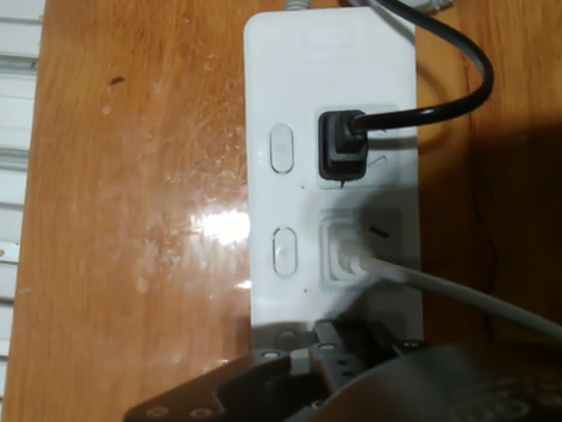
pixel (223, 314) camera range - 0.242 meters
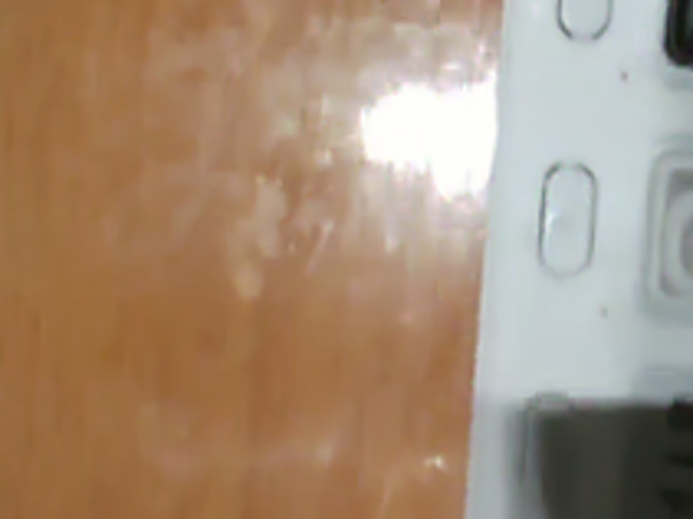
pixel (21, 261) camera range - 0.316 meters
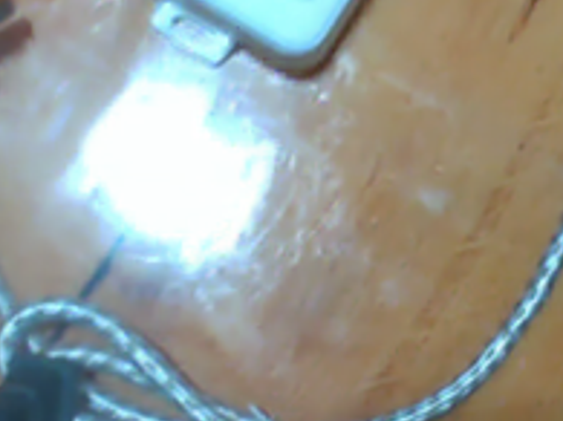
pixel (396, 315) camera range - 0.364 meters
